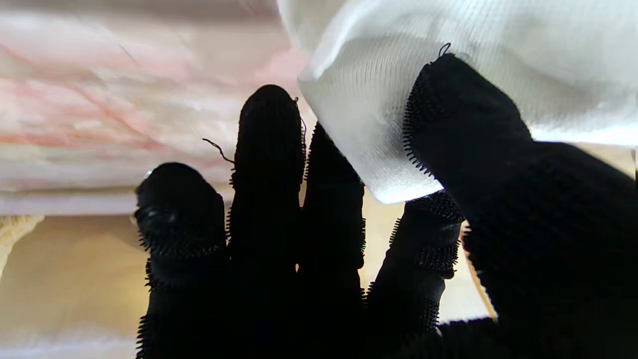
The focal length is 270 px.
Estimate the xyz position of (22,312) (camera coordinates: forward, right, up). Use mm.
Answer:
(380, -418, -185)

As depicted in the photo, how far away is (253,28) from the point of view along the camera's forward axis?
9.8 cm

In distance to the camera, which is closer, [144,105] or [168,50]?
[168,50]

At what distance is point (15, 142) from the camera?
0.675 ft

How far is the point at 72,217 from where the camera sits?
452 millimetres

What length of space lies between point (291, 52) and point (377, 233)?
46.8cm

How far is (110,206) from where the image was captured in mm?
450

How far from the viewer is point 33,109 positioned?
0.15m

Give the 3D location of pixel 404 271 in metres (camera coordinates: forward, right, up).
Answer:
(0.110, 0.036, -0.036)

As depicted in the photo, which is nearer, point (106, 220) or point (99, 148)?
point (99, 148)

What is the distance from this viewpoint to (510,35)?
90 mm

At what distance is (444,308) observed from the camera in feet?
1.71

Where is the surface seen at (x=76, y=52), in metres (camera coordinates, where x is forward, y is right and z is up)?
(0.106, -0.094, 0.051)

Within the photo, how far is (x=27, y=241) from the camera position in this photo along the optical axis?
424 millimetres

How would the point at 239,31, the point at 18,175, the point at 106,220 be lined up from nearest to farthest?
the point at 239,31
the point at 18,175
the point at 106,220

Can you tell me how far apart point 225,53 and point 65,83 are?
8.2cm

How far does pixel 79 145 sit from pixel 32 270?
34.1 centimetres

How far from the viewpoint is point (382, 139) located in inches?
3.77

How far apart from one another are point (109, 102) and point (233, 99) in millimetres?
68

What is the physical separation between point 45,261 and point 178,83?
0.48m

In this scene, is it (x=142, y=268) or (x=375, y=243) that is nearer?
(x=142, y=268)

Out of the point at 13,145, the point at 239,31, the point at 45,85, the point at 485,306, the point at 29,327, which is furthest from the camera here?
the point at 485,306

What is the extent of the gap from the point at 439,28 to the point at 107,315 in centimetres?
51.4
